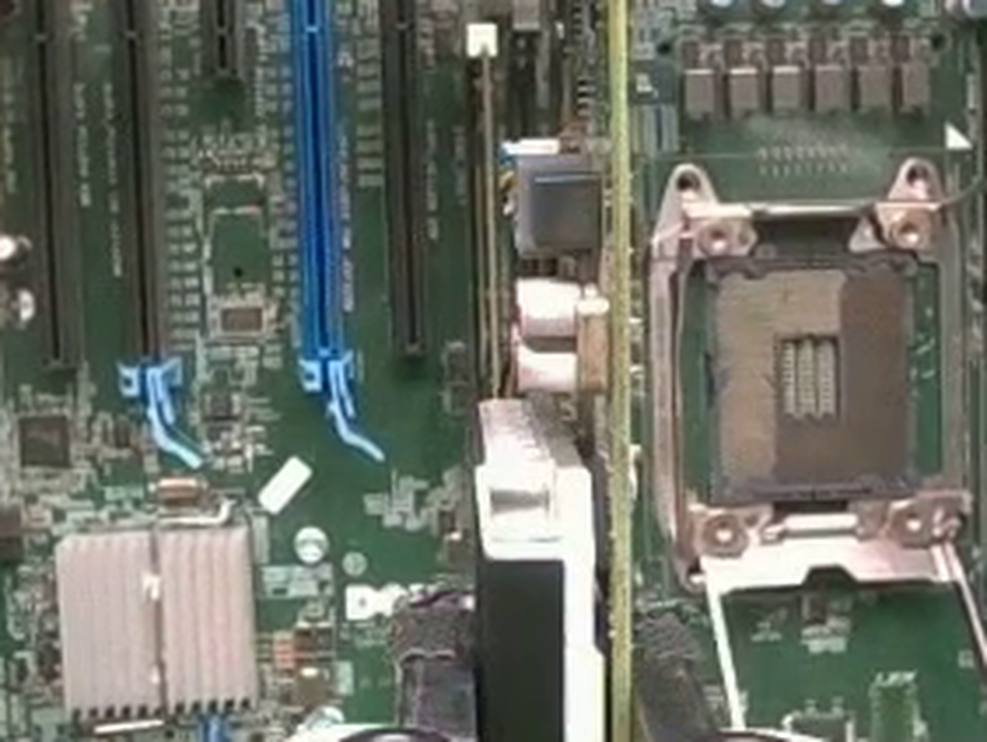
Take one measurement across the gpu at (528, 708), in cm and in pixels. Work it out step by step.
Actual span ~ 1.1 cm
Endpoints: (477, 709), (603, 707)
Span in pixels = sqrt((603 - 477)**2 + (709 - 707)**2) = 126 px
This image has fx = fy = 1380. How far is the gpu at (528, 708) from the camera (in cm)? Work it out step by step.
Distance = focal length * actual span / span in pixels = 1380 * 1.1 / 126 = 12.0 cm
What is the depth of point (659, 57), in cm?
32.9
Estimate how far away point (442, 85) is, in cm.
32.6
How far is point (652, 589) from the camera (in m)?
0.333
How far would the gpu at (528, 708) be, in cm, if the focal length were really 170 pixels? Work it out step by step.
Distance = focal length * actual span / span in pixels = 170 * 1.1 / 126 = 1.5 cm
